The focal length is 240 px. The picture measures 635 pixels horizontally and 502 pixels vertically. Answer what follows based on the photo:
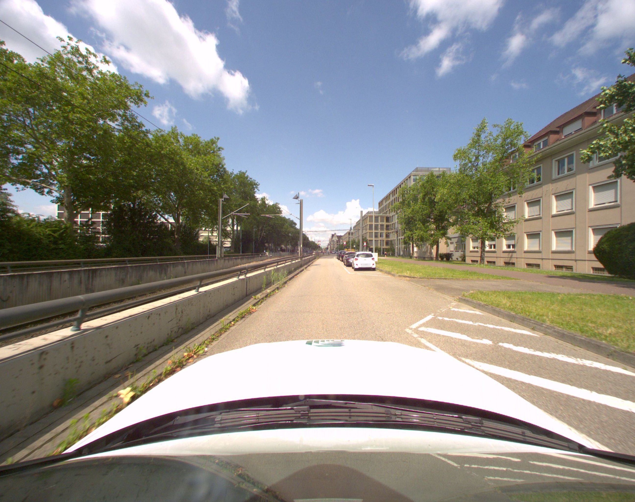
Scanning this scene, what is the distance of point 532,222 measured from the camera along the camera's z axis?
26385 millimetres

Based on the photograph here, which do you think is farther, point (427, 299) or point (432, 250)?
point (432, 250)

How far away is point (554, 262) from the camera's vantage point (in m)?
23.9

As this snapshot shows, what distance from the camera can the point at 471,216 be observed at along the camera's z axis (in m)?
25.2

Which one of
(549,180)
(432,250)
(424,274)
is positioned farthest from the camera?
(432,250)

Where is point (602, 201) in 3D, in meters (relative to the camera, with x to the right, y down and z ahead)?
(23.58, -4.00, 19.96)

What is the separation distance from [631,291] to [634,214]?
48.6 ft

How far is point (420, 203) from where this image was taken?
3883cm

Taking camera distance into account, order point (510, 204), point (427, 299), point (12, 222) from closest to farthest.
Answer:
point (427, 299)
point (12, 222)
point (510, 204)

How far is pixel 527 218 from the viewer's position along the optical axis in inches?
1069

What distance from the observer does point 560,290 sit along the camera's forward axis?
9.30 m

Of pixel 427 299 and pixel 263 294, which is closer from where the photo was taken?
pixel 427 299

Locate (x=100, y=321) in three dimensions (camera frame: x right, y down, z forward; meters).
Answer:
(-2.66, 0.85, 2.86)

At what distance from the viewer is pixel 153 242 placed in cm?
3136

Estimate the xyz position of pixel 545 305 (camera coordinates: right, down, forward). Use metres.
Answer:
(5.80, 1.43, 6.18)

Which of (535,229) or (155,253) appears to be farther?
(155,253)

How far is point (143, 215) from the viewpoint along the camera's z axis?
27.7 metres

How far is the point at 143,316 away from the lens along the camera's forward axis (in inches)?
129

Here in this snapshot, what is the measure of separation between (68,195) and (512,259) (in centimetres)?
4599

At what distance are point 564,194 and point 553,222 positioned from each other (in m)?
2.72

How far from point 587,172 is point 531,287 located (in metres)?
20.1

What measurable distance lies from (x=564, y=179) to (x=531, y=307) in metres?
26.5

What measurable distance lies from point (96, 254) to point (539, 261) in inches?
1751
